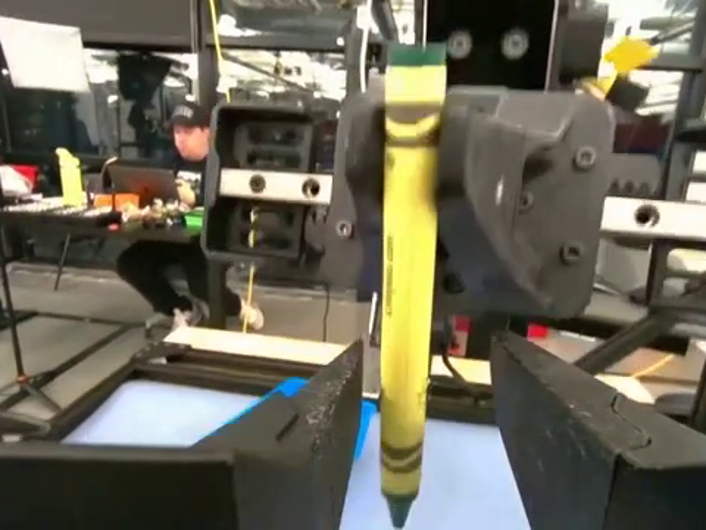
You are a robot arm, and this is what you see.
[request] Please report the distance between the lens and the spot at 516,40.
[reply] roughly 15.5 centimeters
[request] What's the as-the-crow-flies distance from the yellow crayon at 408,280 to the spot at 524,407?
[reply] roughly 3.2 centimeters
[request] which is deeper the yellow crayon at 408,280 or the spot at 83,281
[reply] the spot at 83,281
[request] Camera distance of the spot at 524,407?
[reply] roughly 8.3 centimeters
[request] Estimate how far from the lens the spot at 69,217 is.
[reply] roughly 184.4 centimeters
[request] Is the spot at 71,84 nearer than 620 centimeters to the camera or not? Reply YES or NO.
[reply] YES
